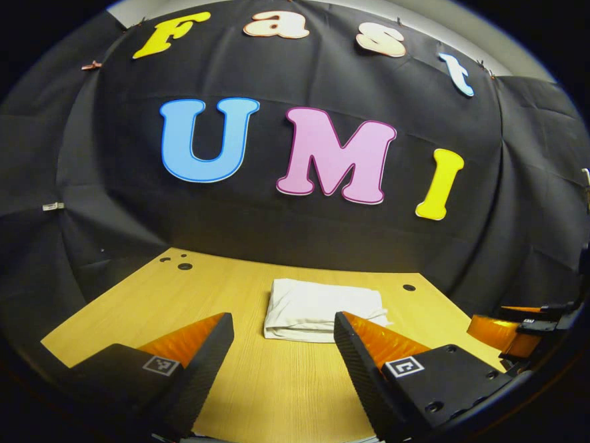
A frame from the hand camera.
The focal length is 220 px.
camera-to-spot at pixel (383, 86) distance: 54.3 cm
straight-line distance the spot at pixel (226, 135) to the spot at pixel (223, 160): 8.9 cm
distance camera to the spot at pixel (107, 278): 64.3 cm
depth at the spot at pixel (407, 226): 73.5 cm
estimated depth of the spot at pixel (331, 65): 51.9 cm
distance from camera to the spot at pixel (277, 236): 75.6 cm
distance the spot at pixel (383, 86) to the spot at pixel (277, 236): 71.9 cm
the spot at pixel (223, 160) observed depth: 60.7 cm
